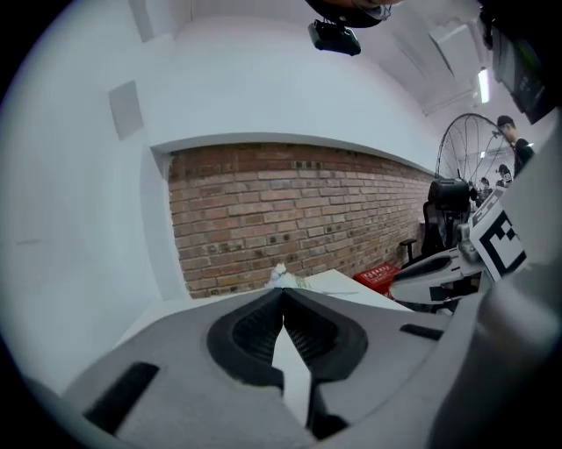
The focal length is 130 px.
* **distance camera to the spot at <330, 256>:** 82.1 centimeters
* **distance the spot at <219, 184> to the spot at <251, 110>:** 40.1 centimeters
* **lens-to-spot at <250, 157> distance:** 66.6 centimeters
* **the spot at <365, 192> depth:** 90.5 centimeters
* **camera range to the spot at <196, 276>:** 60.3 centimeters
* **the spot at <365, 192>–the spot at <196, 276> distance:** 125.4 centimeters
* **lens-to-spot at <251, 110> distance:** 50.6 centimeters
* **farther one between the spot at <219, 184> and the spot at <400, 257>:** the spot at <400, 257>
